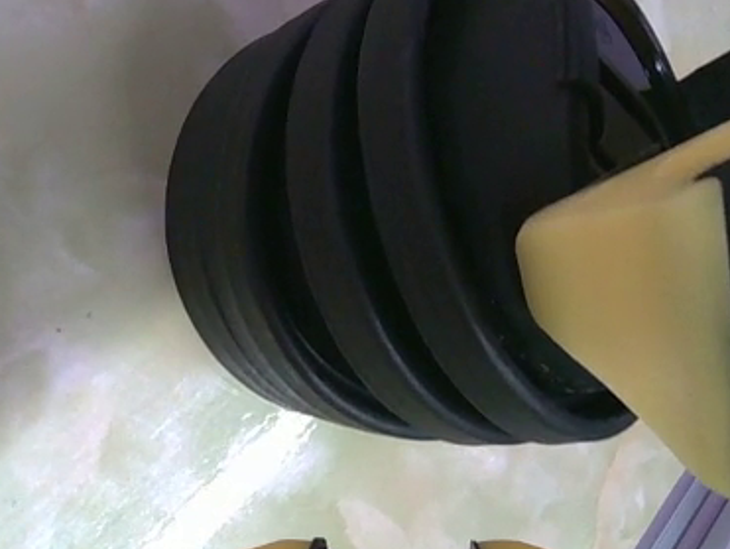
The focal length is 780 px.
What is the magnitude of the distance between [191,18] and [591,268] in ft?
0.35

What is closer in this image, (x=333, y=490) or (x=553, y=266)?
(x=553, y=266)

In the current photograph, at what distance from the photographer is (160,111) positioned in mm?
154

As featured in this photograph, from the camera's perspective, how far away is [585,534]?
22.4 cm

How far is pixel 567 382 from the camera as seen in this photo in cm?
11.0

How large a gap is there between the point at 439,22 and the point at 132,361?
0.09m

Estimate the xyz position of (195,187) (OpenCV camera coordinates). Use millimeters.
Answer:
(-31, -16, 144)

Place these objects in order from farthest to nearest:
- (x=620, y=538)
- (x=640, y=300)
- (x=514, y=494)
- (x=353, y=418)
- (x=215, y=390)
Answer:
(x=620, y=538) > (x=514, y=494) > (x=215, y=390) > (x=353, y=418) > (x=640, y=300)

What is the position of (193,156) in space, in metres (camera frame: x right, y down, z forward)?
(-0.032, -0.022, 0.147)

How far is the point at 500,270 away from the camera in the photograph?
10.4cm

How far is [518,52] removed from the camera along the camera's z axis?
10.5 centimetres

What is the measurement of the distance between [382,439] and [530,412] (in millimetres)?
78

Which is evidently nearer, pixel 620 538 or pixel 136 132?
pixel 136 132

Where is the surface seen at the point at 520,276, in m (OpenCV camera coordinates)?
(0.021, 0.000, 0.103)

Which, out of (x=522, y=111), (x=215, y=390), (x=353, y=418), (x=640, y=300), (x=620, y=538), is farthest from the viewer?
(x=620, y=538)

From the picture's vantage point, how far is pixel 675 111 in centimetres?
14.6

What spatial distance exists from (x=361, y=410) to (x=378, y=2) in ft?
0.21

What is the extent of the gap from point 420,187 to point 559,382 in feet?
0.11

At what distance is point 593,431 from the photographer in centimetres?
11.7

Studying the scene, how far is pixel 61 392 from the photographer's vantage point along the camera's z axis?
0.14m

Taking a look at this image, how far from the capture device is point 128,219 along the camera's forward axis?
5.93 inches

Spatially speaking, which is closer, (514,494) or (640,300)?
(640,300)

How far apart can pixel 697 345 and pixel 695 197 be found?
15mm
